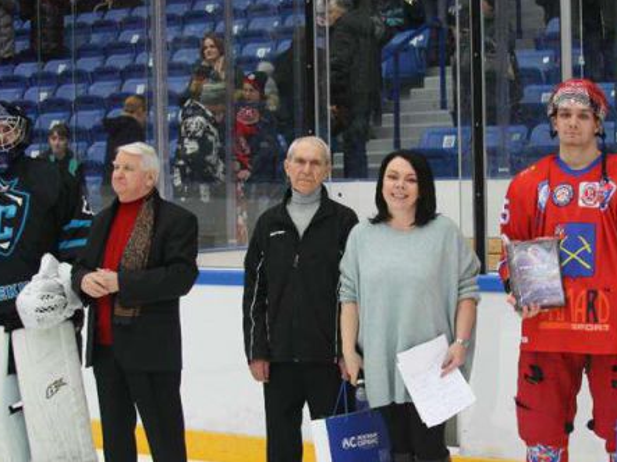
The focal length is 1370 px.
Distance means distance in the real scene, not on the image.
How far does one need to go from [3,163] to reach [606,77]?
7.23ft

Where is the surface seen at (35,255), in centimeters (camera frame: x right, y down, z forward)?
(-94, 8, 481)

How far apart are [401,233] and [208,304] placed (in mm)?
2086

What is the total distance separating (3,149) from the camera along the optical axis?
479 centimetres

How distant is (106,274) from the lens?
14.4 feet

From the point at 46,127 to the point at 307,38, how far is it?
1.61m

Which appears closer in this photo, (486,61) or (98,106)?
(486,61)

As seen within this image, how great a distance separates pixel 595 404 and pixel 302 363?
2.98 ft

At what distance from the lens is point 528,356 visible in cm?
405

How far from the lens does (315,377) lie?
4.27 m

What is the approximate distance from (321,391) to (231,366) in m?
1.71

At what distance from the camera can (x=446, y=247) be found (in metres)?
4.08

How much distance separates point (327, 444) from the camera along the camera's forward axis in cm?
411

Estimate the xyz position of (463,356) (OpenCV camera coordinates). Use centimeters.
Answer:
(46, 37, 404)

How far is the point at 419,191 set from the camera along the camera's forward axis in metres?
4.09

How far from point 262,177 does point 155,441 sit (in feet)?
6.34

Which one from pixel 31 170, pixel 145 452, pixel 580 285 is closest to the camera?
pixel 580 285

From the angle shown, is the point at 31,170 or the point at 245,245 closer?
the point at 31,170

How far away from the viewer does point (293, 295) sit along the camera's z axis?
4259 mm

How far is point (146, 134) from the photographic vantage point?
6.47 meters

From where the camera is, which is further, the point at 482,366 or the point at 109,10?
the point at 109,10

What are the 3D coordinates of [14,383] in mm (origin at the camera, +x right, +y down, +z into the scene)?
(-1029, 535, 4917)

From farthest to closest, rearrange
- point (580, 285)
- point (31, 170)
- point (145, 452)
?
point (145, 452) → point (31, 170) → point (580, 285)
